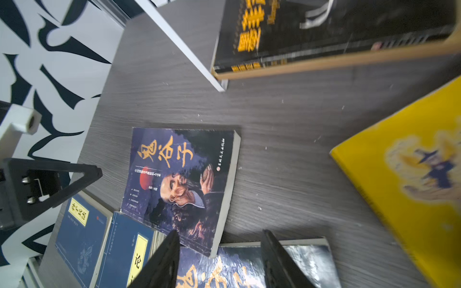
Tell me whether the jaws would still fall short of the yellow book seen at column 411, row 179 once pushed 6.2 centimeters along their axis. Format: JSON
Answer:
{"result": false}
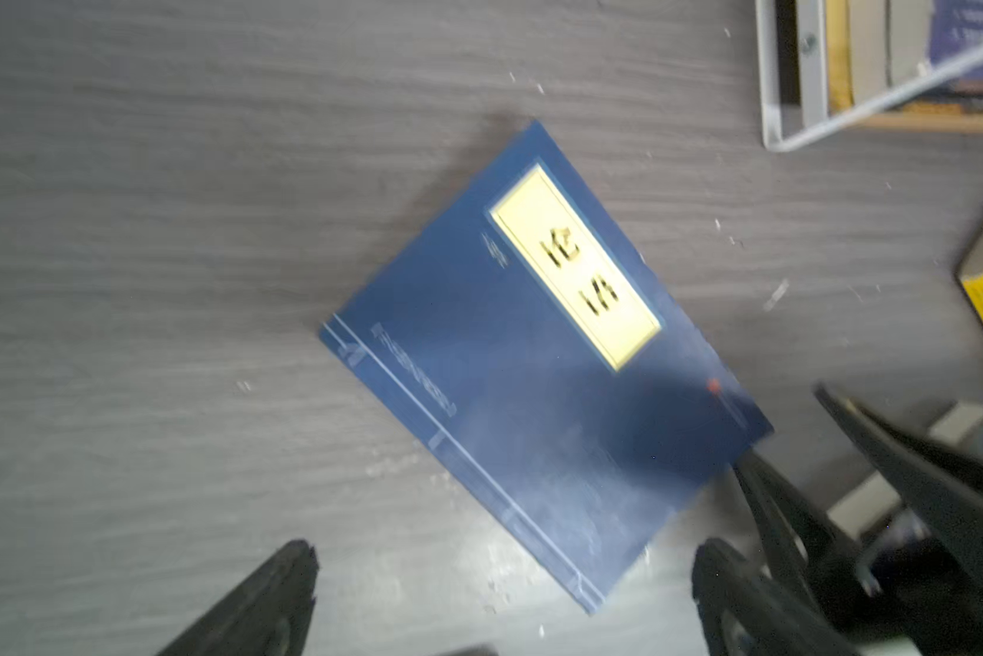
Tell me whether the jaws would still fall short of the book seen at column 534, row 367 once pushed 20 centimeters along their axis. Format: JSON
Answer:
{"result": false}
